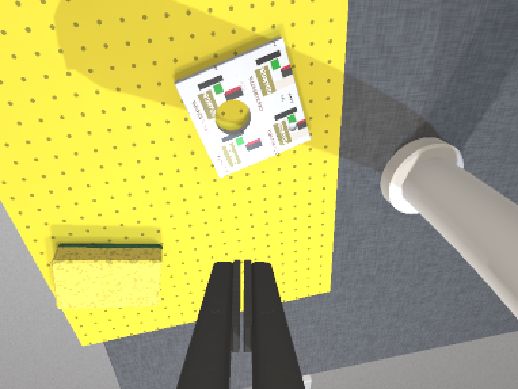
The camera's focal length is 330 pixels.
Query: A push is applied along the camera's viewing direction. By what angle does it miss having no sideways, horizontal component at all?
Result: 34°
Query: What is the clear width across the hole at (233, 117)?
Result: 0.033 m
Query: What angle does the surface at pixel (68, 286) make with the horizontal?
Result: 0°
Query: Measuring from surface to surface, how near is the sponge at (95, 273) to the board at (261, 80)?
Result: 0.105 m
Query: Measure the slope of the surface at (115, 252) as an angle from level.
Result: 90°
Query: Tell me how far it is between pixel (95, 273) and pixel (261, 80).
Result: 0.246 m
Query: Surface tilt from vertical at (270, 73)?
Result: 90°
